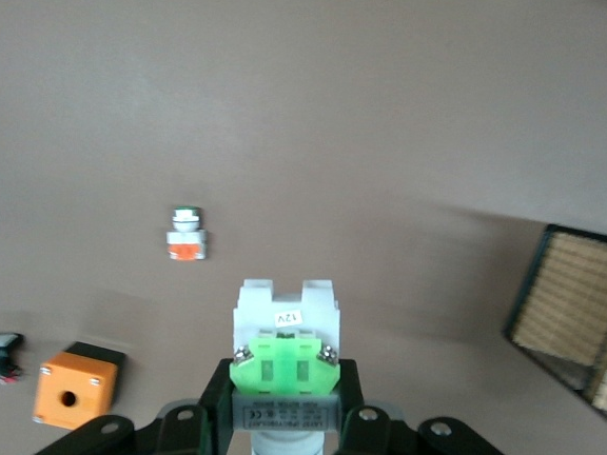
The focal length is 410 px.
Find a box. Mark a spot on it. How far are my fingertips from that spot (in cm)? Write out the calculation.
Where the fingertips would meet: pixel (286, 396), depth ≈ 16.4 cm
Box: pixel (74, 380), depth ≈ 47.3 cm
Ahead = object depth - fingertip depth = 47.3 - 16.4 = 30.9 cm
Right of the fingertips ≈ -26.7 cm
Down from the fingertips ≈ 9.9 cm
Straight-line distance = √(ahead² + right² + down²) = √(30.9² + (-26.7)² + 9.9²) = 42.0 cm
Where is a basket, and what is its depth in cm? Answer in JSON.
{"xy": [583, 301], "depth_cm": 43.1}
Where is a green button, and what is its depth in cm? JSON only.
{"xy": [286, 349], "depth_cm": 13.5}
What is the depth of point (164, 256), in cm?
51.2
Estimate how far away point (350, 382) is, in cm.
14.0
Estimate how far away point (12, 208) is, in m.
0.50
